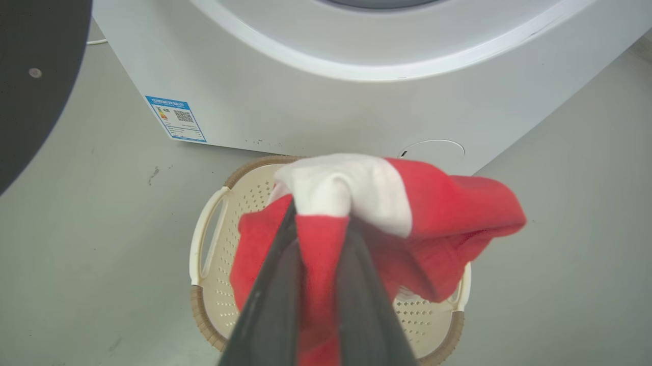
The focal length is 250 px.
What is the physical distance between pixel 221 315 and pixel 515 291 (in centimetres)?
49.6

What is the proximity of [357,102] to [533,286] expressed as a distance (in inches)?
18.54

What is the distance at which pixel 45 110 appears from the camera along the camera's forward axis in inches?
7.85

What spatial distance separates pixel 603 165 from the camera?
0.63 metres

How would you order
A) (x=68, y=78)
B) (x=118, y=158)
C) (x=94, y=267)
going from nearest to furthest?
(x=68, y=78)
(x=94, y=267)
(x=118, y=158)

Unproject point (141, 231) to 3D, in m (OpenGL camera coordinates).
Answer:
(-0.321, -0.097, -0.436)

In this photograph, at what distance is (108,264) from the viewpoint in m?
0.41

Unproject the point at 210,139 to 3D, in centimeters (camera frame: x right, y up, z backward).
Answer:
(-21.7, 7.2, -48.2)

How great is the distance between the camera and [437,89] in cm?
32.7

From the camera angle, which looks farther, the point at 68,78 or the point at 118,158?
the point at 118,158

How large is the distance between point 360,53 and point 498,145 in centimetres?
28.4

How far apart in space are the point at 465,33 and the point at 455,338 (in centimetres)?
33.4

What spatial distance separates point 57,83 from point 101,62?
1.846 feet

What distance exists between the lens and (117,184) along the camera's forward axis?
1.549 ft

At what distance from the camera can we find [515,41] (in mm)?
263

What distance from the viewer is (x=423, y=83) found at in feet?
1.05

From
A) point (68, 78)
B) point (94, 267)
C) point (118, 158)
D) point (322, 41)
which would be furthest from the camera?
point (118, 158)

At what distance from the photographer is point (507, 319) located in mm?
416

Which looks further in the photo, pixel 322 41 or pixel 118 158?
pixel 118 158

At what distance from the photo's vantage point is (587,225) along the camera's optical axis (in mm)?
529

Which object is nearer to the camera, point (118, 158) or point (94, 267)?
point (94, 267)

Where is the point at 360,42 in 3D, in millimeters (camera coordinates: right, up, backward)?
(45, 164, -303)

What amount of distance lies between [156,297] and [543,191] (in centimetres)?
81.0
